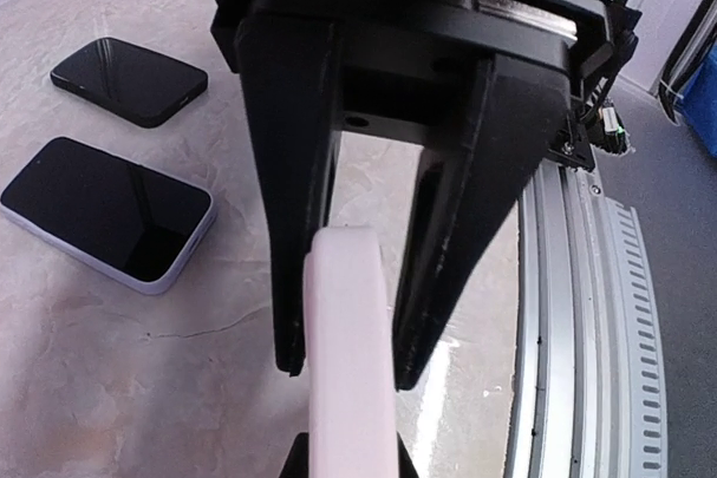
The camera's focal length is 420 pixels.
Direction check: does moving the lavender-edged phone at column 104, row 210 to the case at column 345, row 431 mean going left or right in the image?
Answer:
right
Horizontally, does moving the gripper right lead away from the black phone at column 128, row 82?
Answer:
Yes.
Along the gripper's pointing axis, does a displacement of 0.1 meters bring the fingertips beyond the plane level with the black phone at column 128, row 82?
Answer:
No.
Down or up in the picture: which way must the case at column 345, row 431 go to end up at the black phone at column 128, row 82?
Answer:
up
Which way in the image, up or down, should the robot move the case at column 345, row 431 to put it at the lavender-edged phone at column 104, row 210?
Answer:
up
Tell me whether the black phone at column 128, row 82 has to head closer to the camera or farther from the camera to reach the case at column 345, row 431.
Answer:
closer
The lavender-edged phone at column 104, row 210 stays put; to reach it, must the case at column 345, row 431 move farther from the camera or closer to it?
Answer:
farther
